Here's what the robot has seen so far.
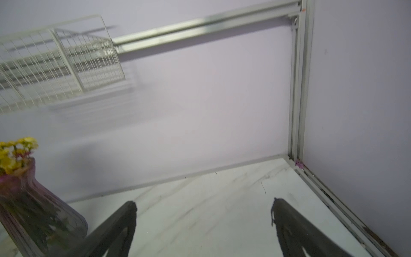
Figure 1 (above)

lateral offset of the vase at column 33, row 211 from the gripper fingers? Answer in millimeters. Left by 336 millimetres
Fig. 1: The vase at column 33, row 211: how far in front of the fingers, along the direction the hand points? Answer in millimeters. 118 millimetres
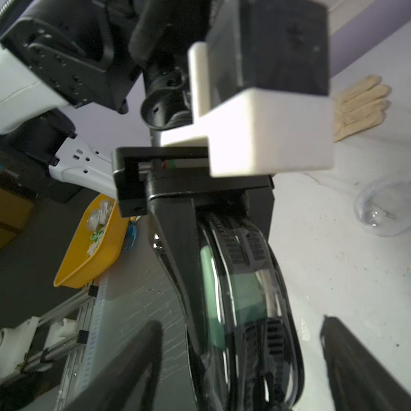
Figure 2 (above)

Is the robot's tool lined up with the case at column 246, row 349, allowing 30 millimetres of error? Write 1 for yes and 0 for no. 1
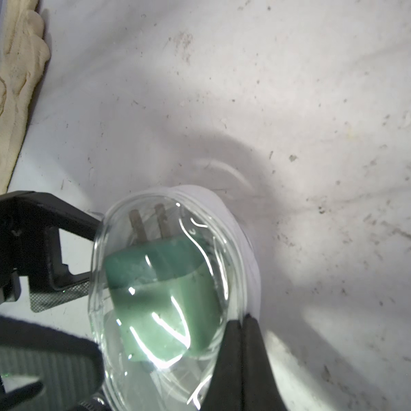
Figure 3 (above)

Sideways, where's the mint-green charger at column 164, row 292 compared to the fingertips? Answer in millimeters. Left by 32 millimetres
